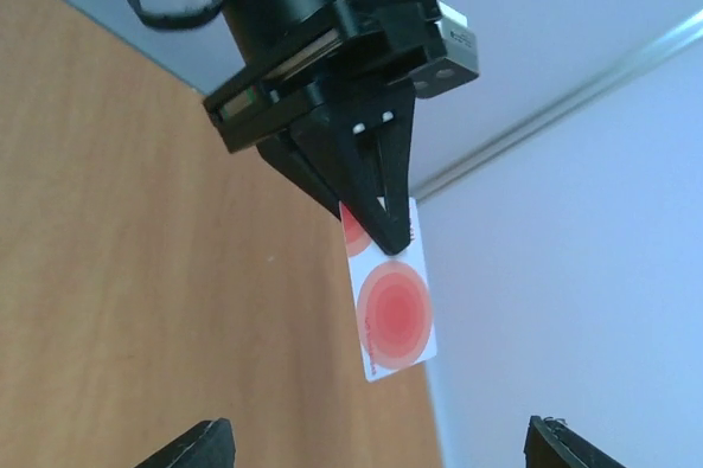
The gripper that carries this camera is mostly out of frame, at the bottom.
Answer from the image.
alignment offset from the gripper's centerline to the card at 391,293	0.6 cm to the right, 3.3 cm down
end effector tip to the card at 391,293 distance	13.6 cm
